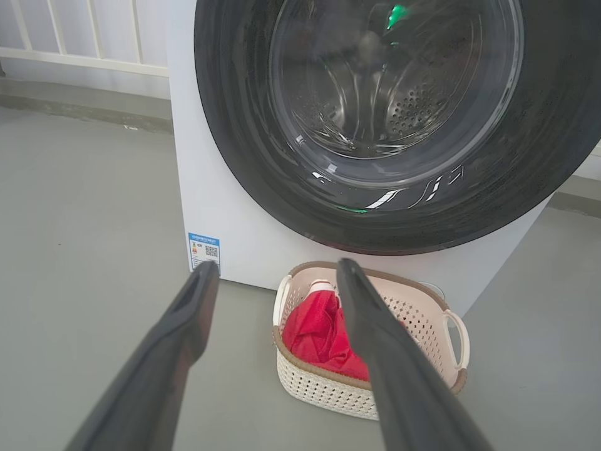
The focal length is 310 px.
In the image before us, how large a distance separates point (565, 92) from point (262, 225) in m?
0.456

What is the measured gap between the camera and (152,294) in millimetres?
635

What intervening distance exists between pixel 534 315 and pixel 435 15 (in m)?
0.714

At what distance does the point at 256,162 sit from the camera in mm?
456

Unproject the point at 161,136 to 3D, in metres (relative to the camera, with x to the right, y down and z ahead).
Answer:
(-0.592, -0.378, 1.247)

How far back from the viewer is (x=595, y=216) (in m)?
1.206

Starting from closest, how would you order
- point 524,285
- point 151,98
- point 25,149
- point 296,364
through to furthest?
point 296,364
point 524,285
point 25,149
point 151,98

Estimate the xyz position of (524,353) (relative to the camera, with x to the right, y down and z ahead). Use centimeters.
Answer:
(46.5, 26.5, 65.2)

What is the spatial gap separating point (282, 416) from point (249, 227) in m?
0.320

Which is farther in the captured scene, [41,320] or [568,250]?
[568,250]

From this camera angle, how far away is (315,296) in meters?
0.517

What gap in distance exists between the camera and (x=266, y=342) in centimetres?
58.3

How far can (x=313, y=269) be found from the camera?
582 mm

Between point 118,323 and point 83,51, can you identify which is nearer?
point 118,323

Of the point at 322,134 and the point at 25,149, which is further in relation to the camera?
the point at 25,149

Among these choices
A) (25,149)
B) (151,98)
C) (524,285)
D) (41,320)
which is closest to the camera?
(41,320)

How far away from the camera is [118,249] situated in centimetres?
72.0

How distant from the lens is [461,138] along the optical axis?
445 mm

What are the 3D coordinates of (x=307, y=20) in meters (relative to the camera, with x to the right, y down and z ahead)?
(0.010, -0.286, 0.414)

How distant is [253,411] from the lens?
0.484 m

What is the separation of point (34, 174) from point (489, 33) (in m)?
1.239

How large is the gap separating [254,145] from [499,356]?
2.084ft

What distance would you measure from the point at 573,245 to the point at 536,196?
0.871 m
